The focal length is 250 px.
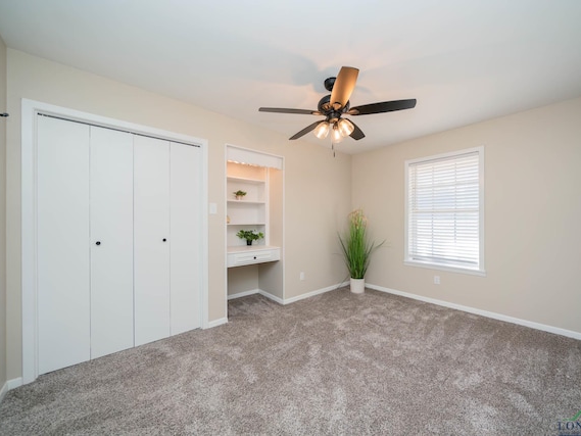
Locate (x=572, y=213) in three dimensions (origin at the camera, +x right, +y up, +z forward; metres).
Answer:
(2.90, 0.04, 2.40)

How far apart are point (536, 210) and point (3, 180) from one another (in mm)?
4796

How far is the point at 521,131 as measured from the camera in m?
2.70

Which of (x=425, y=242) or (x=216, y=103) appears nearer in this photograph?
(x=216, y=103)

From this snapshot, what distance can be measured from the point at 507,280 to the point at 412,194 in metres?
1.61

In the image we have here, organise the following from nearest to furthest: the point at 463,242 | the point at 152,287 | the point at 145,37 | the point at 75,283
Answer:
the point at 145,37 < the point at 75,283 < the point at 152,287 < the point at 463,242

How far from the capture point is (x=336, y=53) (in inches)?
71.2

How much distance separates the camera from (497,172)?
9.45 feet

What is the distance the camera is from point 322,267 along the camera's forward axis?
407cm

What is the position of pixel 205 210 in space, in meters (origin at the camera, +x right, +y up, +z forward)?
(-0.94, 0.08, 2.81)

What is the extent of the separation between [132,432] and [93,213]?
1.68m

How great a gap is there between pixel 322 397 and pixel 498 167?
3.18 m

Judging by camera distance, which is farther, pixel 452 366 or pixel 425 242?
pixel 425 242

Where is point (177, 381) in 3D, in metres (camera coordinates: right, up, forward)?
(-0.85, -1.24, 1.91)

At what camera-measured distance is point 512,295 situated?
9.08 feet

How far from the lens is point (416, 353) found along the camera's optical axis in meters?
2.18

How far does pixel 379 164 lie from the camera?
162 inches

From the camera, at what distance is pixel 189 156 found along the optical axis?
275 centimetres

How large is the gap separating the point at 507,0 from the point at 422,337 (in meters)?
2.72

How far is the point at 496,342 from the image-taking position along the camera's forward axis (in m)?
2.33

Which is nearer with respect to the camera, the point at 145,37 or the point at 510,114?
the point at 145,37

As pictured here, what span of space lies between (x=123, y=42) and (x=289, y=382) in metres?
2.75

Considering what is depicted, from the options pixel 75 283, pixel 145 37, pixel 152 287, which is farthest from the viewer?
pixel 152 287
